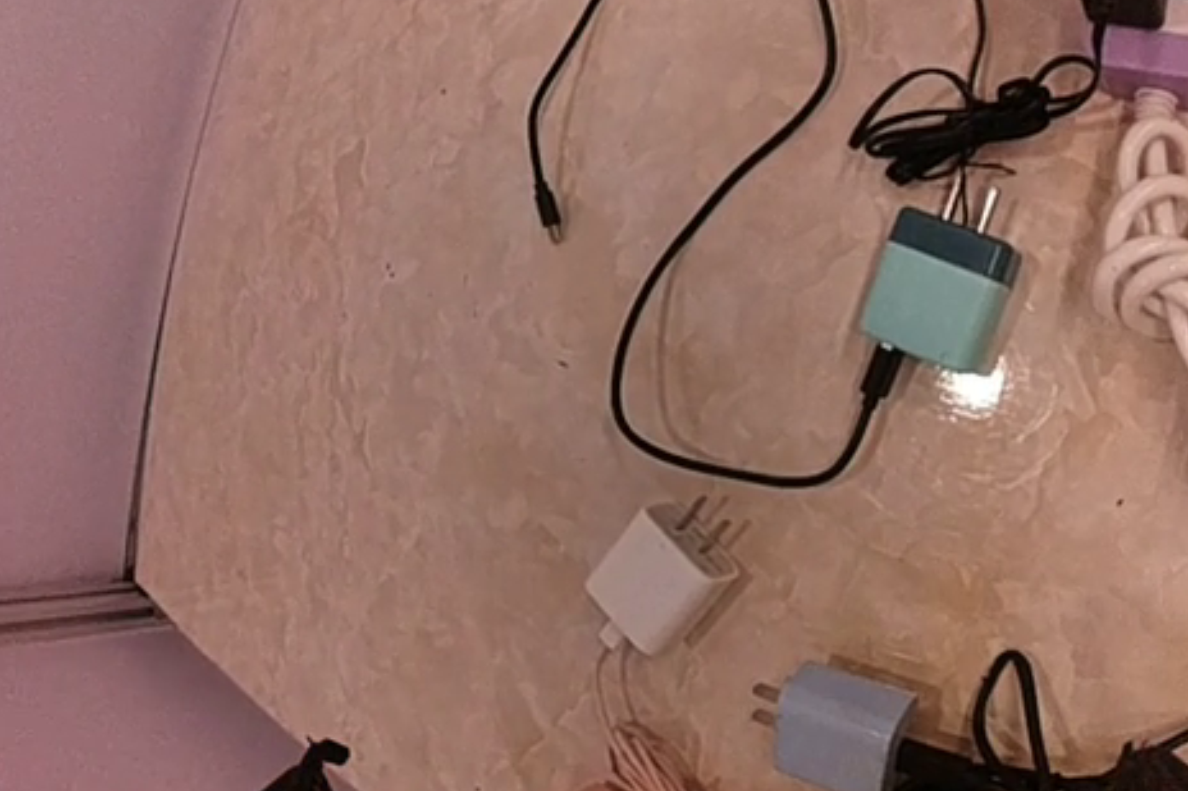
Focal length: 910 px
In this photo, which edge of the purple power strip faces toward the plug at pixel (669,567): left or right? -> left
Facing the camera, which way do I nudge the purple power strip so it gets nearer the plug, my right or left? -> right
